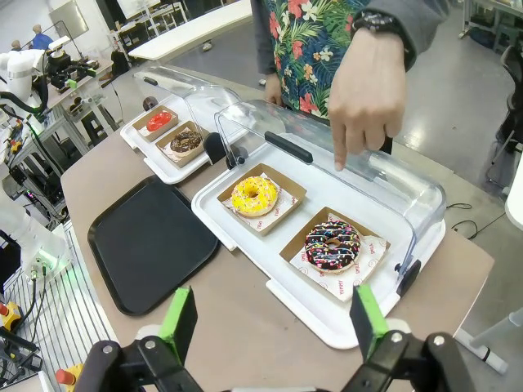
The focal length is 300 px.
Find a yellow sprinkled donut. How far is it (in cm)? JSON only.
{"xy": [255, 196], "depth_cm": 58.1}
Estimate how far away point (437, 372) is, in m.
0.074
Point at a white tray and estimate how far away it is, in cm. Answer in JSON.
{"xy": [324, 314], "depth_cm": 41.5}
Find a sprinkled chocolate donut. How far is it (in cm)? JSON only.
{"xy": [333, 241], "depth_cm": 46.9}
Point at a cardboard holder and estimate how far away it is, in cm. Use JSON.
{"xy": [297, 191], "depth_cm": 55.2}
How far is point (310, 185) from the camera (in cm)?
57.7
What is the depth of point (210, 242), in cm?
56.9
